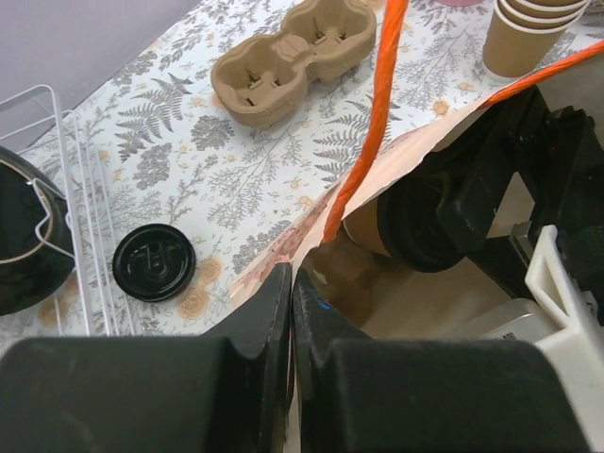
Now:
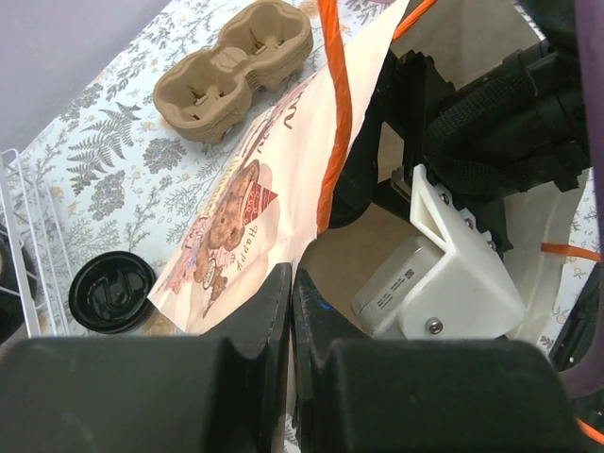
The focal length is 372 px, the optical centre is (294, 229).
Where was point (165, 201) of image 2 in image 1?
[209, 180]
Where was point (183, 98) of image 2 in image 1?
[239, 81]
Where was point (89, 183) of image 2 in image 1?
[135, 151]
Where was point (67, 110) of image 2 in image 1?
[119, 75]
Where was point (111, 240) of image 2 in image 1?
[153, 210]
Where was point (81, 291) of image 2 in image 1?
[124, 257]
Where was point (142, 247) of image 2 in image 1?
[183, 222]
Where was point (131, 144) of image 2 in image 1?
[180, 118]
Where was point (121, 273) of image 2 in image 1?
[162, 245]
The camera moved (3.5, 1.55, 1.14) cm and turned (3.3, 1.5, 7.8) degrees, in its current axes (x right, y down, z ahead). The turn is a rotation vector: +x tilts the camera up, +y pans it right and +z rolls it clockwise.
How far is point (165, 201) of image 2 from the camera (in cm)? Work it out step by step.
Same point in image 1: (209, 180)
Lens distortion: small
Without the rotation = (209, 180) rotated by (-3.3, -1.5, -7.8) degrees = (195, 214)
Shift in x = 195 - 165 = 30 px
Pixels from centre = 195 - 294 = -99 px
Depth = (focal length · move right - pixels from centre · move ahead) / shift = (372 · 3.5 - (-99) · 1.14) / 30 = (1302 - (-112.86)) / 30 = 1414.86 / 30 = 47.2 cm
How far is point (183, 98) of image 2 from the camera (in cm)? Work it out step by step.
Same point in image 1: (239, 81)
Lens distortion: small
Without the rotation = (239, 81) rotated by (-3.3, -1.5, -7.8) degrees = (212, 114)
Shift in x = 212 - 183 = 29 px
Pixels from centre = 212 - 294 = -82 px
Depth = (focal length · move right - pixels from centre · move ahead) / shift = (372 · 3.5 - (-82) · 1.14) / 29 = (1302 - (-93.48)) / 29 = 1395.48 / 29 = 48.1 cm
